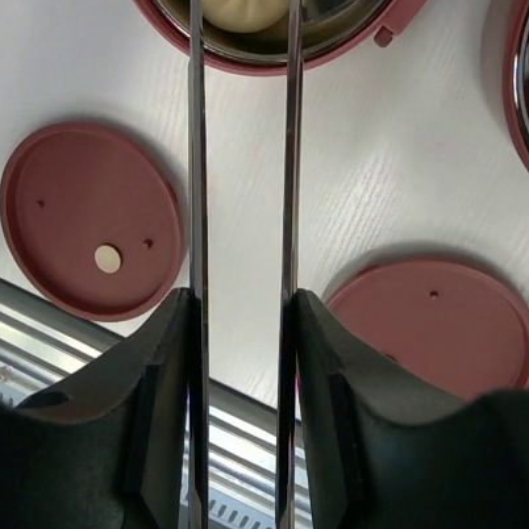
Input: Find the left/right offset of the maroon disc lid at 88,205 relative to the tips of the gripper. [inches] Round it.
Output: 4 to the left
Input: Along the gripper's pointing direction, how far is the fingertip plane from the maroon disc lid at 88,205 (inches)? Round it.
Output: 6
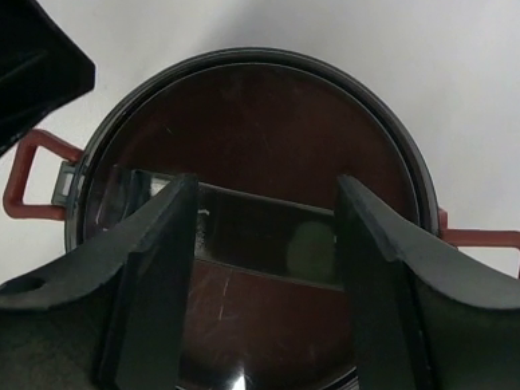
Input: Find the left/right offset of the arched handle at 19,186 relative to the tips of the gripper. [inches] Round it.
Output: 4 to the left
